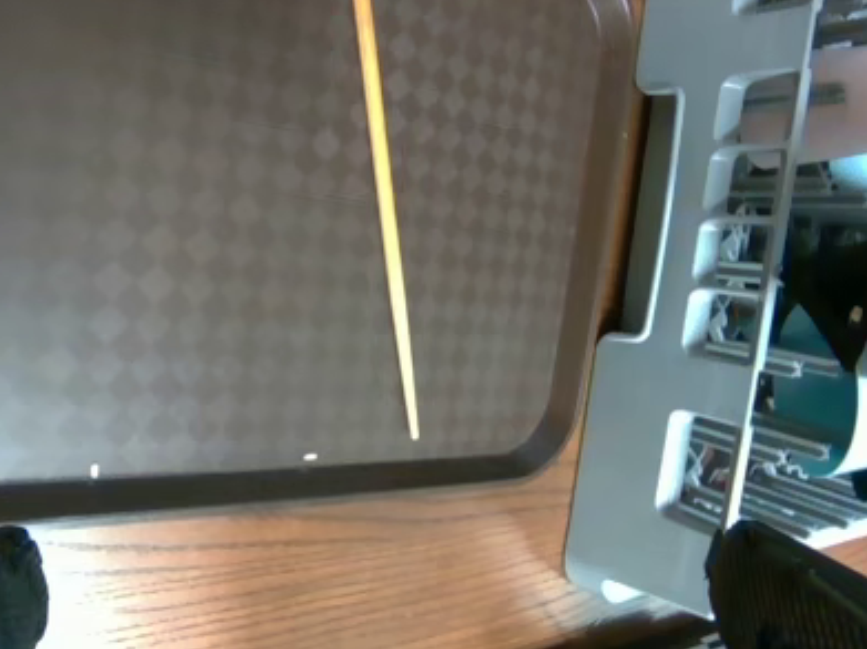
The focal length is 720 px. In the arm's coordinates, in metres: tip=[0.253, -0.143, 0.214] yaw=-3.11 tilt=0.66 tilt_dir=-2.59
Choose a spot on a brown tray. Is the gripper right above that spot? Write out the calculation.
Brown tray: at (23, 273)
Spot straight below the gripper: (45, 325)
Gap right in the picture ≈ -0.007 m
Gap up in the picture ≈ 0.020 m
Picture right, in the arm's axes = (cos(yaw), sin(yaw)) = (cos(-3.11), sin(-3.11)) = (-1.000, -0.032)
Picture up, in the arm's axes = (-sin(yaw), cos(yaw)) = (0.032, -1.000)
Move = gap right × picture right + gap up × picture up = -0.007 × (-1.000, -0.032) + 0.020 × (0.032, -1.000) = (0.008, -0.020) m
New position = tip + move = (0.253, -0.143) + (0.008, -0.020) = (0.261, -0.163) m
Distance to move = √(0.008² + (-0.020)²) = 0.022 m
Lined up (within 0.02 m)? 0.022 ≥ 0.02, so no
